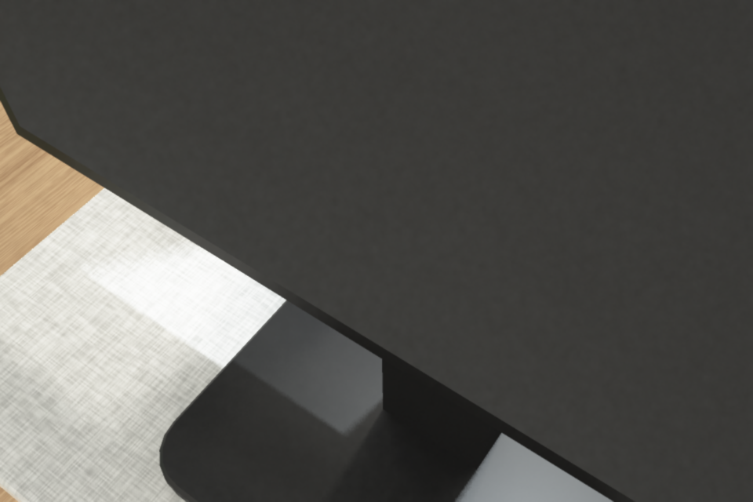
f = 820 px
**In the actual world, the spot at pixel (387, 272) is how far from the spot at pixel (480, 492)? Measure in mm. Roughly is fine.**
~147 mm

**Depth-wise, how much farther is the spot at pixel (44, 202) than the spot at pixel (436, 336)? Measure in mm. Roughly is fine.**
1031 mm, approximately.

**how far away is the spot at pixel (564, 27) from the camera in this shot
Measure in mm. Roughly is fine.**
The depth is 176 mm.

**How long would a straight line from the spot at pixel (291, 329) to the spot at pixel (385, 485) be? Measure in mm. Roughly is fine.**
I get 100 mm.

**What's the range from the camera to the spot at pixel (291, 329)? Measure in mm. Roughly is fine.**
I'd say 442 mm.

**Guess how far the spot at pixel (385, 485) is from the lens. Measure in mm. Roughly is fine.**
About 389 mm from the camera.

